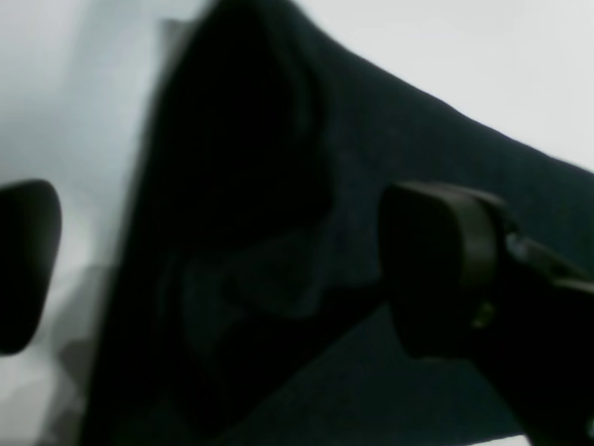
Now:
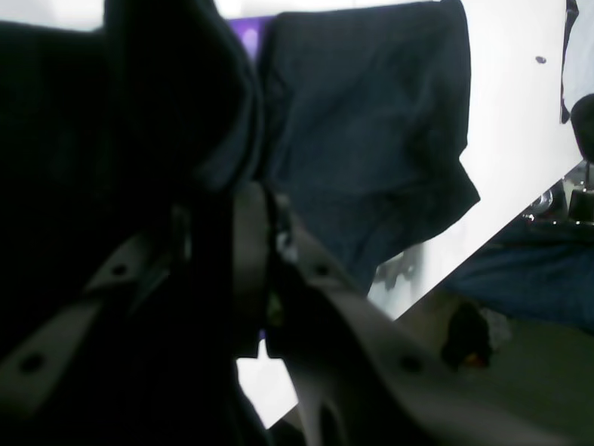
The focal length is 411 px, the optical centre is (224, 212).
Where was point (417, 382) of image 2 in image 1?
on the gripper
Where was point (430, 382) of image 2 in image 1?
on the gripper
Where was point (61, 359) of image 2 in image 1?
on the gripper
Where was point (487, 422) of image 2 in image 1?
on the gripper
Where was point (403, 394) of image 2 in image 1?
on the gripper
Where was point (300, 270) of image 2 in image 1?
on the gripper
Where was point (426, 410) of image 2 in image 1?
on the gripper
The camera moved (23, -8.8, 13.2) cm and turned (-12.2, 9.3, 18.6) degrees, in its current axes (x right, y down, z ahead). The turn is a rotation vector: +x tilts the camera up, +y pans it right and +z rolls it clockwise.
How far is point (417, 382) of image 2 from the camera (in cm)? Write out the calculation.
In image 1: it moves with the camera, so can't triangulate
Depth by eye ≈ 5.8 cm
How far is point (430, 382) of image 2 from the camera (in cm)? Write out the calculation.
In image 1: it moves with the camera, so can't triangulate
Depth by eye ≈ 5.8 cm
